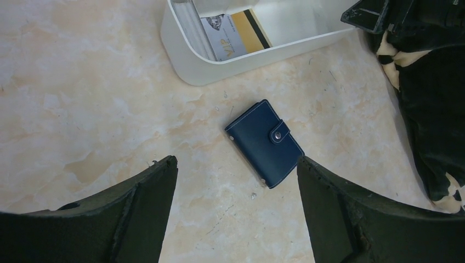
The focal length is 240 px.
Q: how far is the credit cards from the camera along each axis (x right, y down, z forward)? give three numbers in m.
A: (0.000, -0.147, 0.353)
